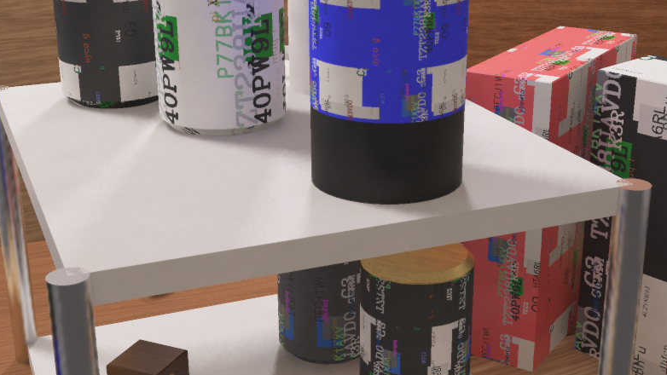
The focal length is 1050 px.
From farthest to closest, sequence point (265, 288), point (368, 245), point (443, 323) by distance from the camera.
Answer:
point (265, 288) > point (443, 323) > point (368, 245)

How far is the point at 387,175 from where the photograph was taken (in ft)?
1.60

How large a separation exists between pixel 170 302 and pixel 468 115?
33.7 centimetres

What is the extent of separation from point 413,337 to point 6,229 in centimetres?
30.8

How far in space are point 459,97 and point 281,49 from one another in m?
0.14

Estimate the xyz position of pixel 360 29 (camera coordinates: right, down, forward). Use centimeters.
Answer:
(1.2, -7.1, 46.8)

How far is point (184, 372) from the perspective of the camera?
0.67 metres

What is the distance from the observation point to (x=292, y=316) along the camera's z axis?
718mm

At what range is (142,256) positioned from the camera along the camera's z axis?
44.0 cm

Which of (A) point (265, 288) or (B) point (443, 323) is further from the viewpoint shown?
(A) point (265, 288)

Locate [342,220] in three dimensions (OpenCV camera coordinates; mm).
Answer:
(4, 15, 476)

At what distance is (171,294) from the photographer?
866 millimetres

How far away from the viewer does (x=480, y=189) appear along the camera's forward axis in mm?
512

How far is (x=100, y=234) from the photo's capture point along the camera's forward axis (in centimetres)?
46.2

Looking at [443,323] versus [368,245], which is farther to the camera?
[443,323]

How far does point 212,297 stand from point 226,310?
0.06 meters

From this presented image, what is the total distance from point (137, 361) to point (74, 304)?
25.0 centimetres

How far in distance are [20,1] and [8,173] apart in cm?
52.7

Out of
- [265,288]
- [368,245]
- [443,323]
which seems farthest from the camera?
[265,288]

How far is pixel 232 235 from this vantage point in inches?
18.12

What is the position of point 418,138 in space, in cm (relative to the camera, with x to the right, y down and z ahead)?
(3.9, -2.3, 48.5)

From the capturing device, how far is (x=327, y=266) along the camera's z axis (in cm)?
69.5
